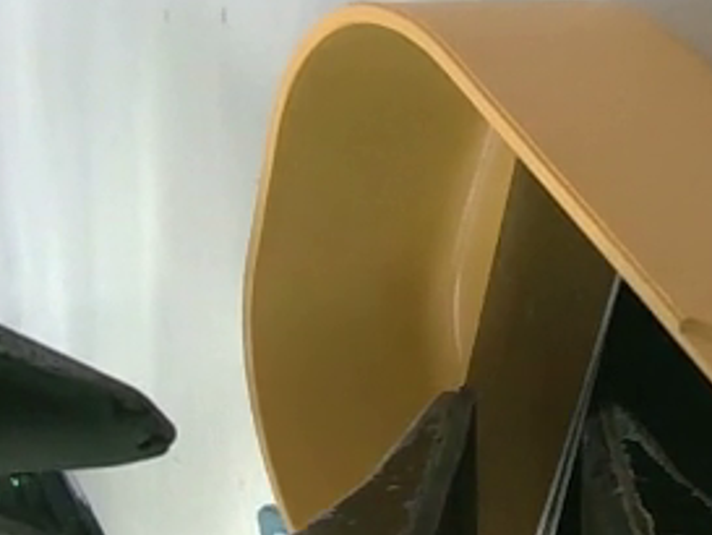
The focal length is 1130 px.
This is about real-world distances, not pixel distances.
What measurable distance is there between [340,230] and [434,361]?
33 millimetres

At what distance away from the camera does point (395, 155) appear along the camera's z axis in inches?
7.21

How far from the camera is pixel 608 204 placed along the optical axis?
0.12m

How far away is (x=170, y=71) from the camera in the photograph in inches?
13.37

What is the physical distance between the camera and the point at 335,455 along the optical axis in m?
0.20

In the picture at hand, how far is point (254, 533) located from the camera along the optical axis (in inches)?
13.73

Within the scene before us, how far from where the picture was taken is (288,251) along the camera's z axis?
18.9cm

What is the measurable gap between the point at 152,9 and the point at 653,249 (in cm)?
25.7

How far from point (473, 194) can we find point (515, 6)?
4.6 cm

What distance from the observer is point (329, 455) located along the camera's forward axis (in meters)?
0.20

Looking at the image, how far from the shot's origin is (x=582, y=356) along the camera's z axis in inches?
6.33

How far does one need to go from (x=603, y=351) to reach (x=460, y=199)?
4.5 centimetres

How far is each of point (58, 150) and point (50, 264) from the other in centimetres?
7.0

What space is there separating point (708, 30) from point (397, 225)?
6.6 cm

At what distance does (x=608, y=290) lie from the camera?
0.16 meters

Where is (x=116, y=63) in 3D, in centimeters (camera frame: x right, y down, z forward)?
(-7.6, -6.6, 38.5)

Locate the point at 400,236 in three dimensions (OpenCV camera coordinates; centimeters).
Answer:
(0.8, -0.5, 19.5)

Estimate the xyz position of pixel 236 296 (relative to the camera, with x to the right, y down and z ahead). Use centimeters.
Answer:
(-3.2, 0.8, 32.7)
